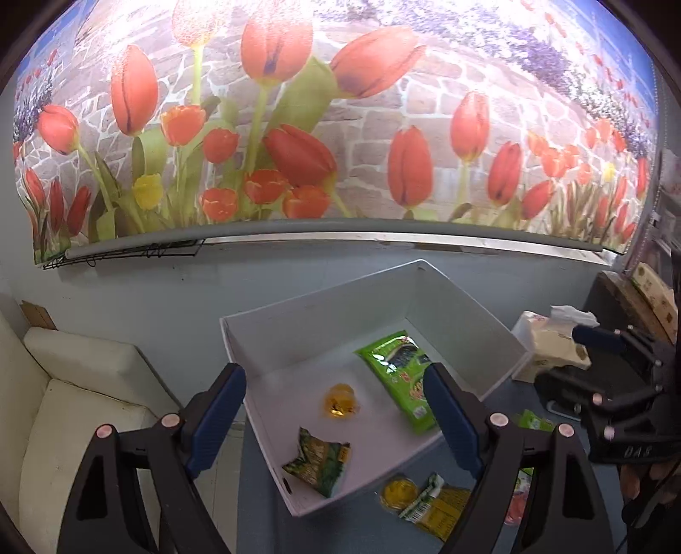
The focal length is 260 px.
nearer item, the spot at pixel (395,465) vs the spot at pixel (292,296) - The spot at pixel (395,465)
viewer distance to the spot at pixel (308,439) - 26.5 cm
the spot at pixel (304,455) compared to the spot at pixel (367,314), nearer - The spot at pixel (304,455)
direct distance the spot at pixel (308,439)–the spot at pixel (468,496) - 20.2 cm
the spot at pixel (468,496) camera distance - 20.2 cm
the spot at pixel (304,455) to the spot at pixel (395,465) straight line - 13.8 cm
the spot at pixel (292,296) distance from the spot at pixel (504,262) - 39.5 cm
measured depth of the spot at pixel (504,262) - 41.5 cm
